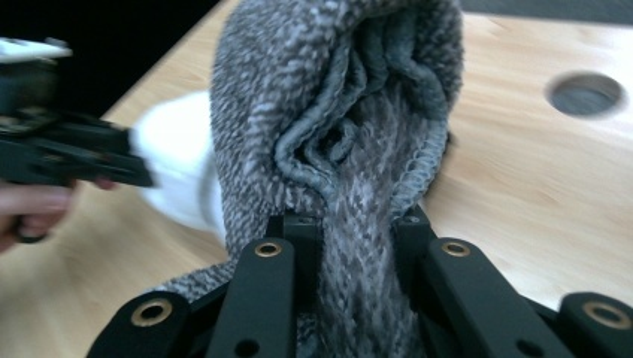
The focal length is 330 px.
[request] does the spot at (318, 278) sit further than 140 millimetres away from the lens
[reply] nope
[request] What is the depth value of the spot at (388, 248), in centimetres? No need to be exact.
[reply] 8
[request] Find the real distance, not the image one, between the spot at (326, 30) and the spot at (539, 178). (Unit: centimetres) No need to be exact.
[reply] 24
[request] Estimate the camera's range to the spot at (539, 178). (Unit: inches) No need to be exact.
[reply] 9
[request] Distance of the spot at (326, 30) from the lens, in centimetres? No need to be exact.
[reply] 7
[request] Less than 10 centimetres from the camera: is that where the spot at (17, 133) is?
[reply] nope
